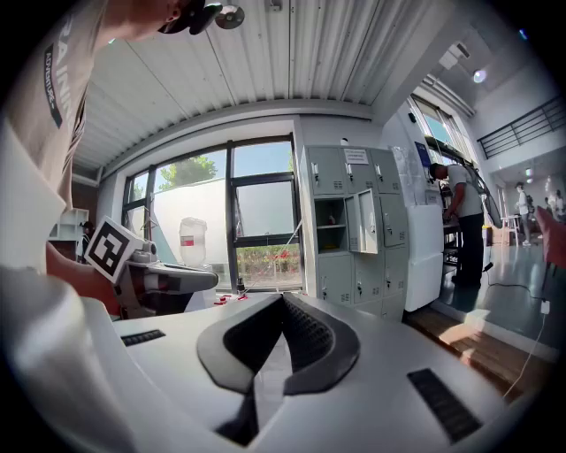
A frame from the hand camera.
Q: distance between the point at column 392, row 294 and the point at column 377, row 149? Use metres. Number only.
1.34

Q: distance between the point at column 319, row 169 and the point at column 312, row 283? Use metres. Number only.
0.95

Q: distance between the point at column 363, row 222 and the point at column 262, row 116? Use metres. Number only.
1.81

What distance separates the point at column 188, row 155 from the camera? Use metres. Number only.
1.83

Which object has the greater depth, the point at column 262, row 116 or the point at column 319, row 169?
point at column 262, row 116

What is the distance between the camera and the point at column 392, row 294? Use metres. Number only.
0.92

